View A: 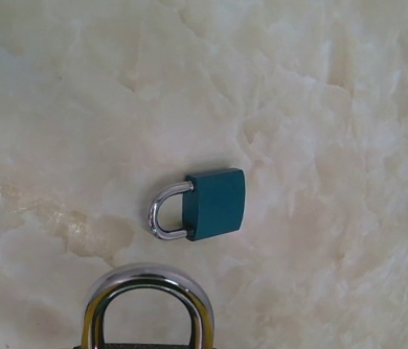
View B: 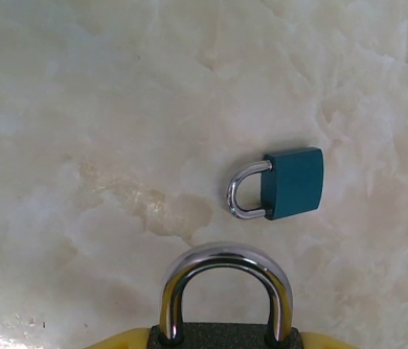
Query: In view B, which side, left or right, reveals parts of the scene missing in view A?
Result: left
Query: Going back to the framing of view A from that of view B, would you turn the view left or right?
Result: right
